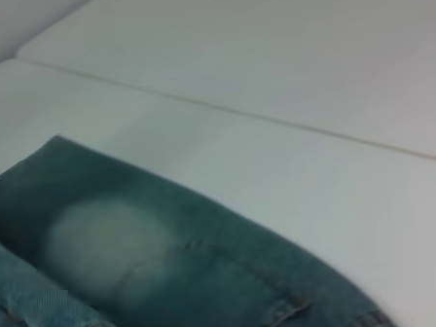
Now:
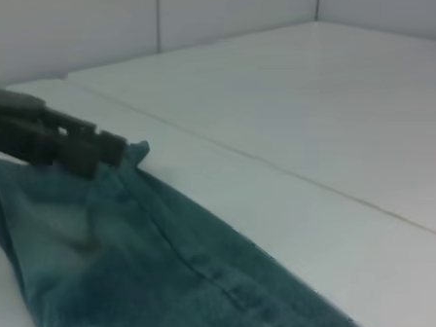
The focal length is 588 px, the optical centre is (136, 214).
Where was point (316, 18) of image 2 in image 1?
out of view
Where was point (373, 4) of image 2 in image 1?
out of view
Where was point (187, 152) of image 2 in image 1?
[141, 117]
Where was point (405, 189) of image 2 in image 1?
[346, 100]
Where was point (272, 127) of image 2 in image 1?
[215, 59]
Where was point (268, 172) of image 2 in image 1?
[218, 120]
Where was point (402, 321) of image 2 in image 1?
[353, 257]
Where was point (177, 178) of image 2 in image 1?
[137, 153]
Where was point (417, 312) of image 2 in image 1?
[366, 243]
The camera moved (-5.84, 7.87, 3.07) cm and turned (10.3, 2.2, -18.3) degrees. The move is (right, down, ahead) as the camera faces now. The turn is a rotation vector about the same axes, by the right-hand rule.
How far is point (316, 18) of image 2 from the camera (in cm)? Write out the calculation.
Same point in image 1: out of view, so can't triangulate
Estimated depth: about 120.3 cm
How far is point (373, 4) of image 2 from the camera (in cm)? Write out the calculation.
Same point in image 1: out of view, so can't triangulate
Estimated depth: about 110.7 cm
